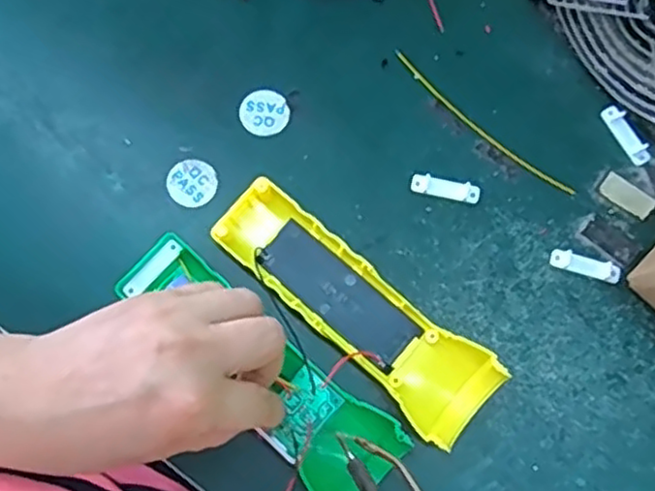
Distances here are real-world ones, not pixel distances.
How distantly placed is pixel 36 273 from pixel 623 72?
335 millimetres

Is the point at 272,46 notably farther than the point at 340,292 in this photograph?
Yes

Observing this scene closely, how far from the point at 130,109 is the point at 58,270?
98mm

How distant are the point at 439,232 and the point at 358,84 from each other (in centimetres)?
9.8

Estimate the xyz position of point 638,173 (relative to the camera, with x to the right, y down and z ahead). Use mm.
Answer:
(175, -40, 398)

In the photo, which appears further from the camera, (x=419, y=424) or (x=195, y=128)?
(x=195, y=128)

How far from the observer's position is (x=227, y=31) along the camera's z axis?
410 millimetres

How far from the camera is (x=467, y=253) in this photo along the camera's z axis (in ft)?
1.264

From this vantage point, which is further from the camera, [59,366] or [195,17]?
[195,17]

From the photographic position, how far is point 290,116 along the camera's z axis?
1.319 feet

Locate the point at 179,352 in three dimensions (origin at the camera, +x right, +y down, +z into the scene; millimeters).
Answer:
(-55, 40, 263)

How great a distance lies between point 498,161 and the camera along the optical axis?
398 mm

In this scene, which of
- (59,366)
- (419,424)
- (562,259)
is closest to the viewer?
(59,366)

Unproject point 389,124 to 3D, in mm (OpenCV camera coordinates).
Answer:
(36, -69, 401)

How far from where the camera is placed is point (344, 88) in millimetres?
406

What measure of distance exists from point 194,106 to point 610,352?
266mm

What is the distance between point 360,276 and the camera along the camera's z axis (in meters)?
0.368

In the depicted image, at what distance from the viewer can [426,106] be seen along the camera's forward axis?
0.404 m

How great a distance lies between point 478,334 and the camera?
0.374 metres

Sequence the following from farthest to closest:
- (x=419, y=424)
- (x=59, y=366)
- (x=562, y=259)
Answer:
(x=562, y=259) > (x=419, y=424) > (x=59, y=366)

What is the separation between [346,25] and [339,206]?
0.112 meters

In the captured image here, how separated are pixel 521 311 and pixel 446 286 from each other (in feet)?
0.140

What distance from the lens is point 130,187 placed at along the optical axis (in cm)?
39.0
